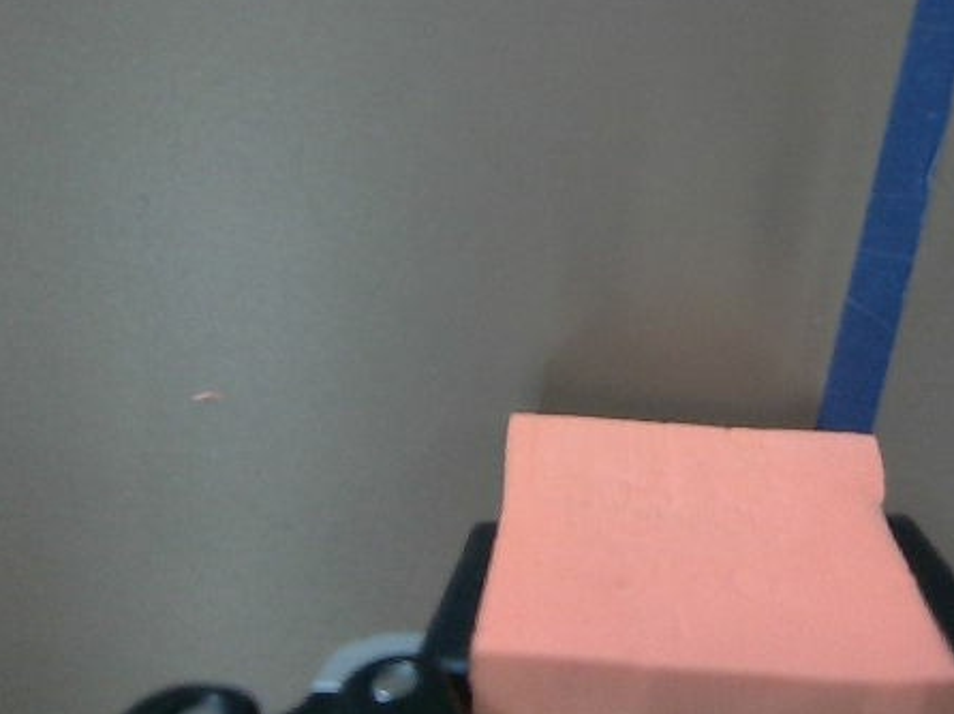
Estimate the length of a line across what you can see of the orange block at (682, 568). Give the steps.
True span ≈ 5.0 cm
Endpoints: (490, 568), (908, 568)
Span in the image = 908 − 490 = 418 px
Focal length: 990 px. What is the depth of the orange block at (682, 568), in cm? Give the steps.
Distance = focal length × true span / span in the image = 990 × 5.0 / 418 = 11.8 cm
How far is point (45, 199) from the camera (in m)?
0.167
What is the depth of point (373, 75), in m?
0.162
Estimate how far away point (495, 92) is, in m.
0.163
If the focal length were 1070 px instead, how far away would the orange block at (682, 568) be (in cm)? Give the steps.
Distance = focal length × true span / span in the image = 1070 × 5.0 / 418 = 12.8 cm
